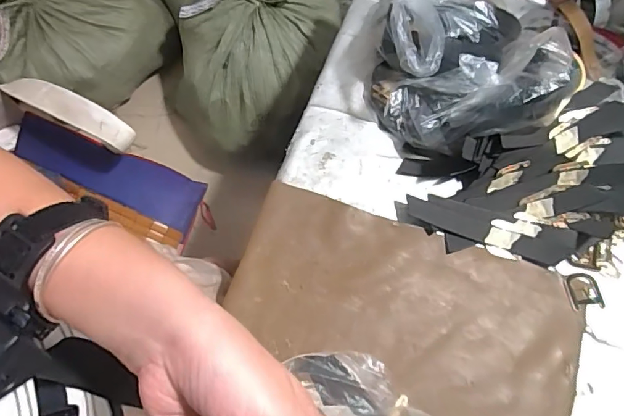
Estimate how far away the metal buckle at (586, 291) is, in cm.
61.8
